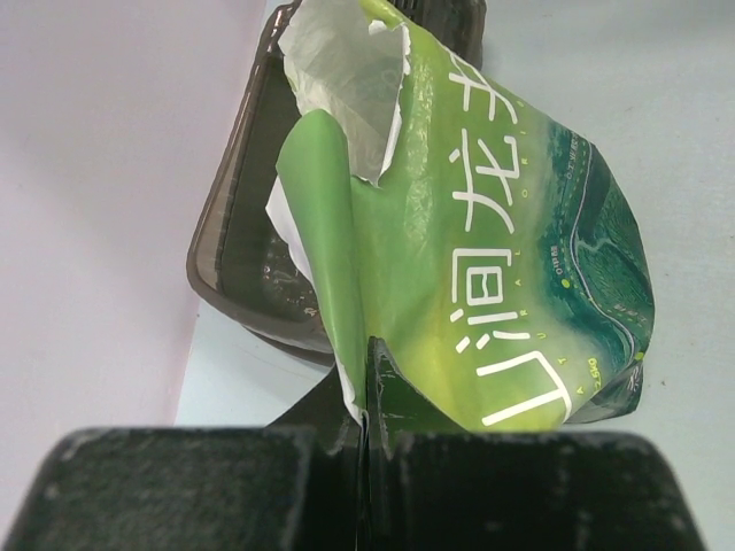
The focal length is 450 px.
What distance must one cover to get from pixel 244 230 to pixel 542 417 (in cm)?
41.8

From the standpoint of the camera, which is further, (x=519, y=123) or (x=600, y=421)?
(x=600, y=421)

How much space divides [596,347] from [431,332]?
0.284 feet

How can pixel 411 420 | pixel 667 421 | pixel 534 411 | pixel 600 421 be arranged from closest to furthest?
pixel 411 420 → pixel 534 411 → pixel 667 421 → pixel 600 421

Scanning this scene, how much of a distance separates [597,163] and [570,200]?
1.20 inches

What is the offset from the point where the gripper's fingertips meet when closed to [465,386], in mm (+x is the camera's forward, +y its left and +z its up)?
(19, -37, -23)

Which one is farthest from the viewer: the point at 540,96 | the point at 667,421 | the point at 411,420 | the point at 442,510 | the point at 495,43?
the point at 495,43

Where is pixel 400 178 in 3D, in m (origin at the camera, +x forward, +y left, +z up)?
(0.157, -0.010, 0.035)

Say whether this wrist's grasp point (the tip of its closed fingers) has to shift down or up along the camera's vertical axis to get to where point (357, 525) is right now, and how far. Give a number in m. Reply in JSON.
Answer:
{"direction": "down", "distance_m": 0.019}

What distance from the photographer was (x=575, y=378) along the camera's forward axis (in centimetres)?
18.3

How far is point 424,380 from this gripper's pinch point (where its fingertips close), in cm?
2.8

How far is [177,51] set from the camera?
1.839ft

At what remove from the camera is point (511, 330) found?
0.611 feet

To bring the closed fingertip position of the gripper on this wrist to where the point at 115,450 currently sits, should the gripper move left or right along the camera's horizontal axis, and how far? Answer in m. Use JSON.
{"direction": "left", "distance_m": 0.017}

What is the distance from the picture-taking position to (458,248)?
176mm

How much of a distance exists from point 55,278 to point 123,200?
0.118 meters

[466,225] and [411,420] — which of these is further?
[466,225]

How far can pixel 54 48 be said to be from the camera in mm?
466

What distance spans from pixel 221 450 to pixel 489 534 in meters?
0.020

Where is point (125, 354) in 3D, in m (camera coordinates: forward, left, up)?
(0.581, 0.321, -0.098)

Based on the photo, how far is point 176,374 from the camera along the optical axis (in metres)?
0.640

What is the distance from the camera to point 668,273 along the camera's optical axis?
30.6 centimetres

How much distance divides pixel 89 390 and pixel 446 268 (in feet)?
1.837

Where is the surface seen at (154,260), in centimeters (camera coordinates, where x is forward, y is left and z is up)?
(58.8, 28.6, 2.5)

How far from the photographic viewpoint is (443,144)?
16.8 centimetres

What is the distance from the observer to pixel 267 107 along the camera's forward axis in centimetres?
48.9

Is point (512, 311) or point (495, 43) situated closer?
point (512, 311)
